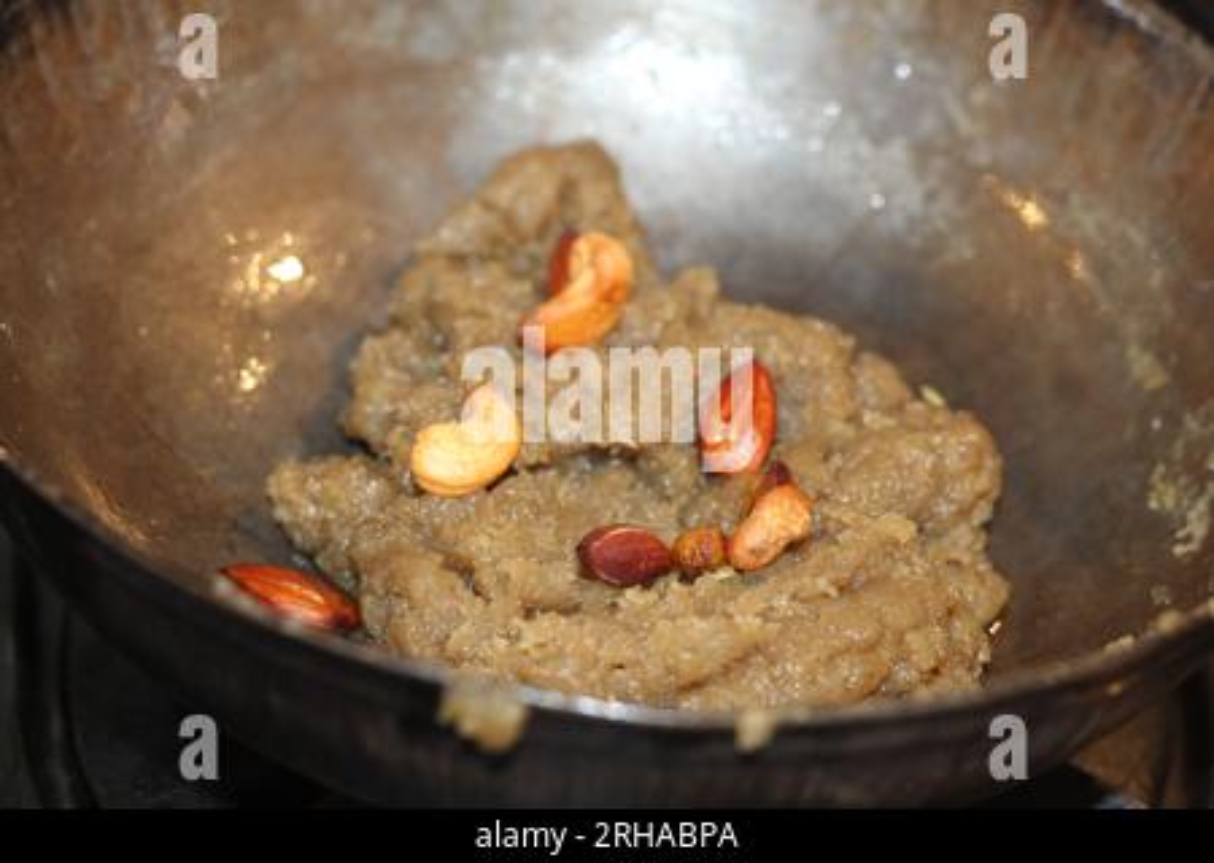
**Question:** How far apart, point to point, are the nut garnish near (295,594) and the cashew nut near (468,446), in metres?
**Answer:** 0.038m or so.

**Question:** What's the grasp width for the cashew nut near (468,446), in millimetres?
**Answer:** 11mm

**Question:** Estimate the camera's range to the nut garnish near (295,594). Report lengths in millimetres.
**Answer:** Approximately 397mm.

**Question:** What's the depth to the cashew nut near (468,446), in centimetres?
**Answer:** About 41.4cm.

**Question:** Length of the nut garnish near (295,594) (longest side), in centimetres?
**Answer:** My estimate is 2.2cm.

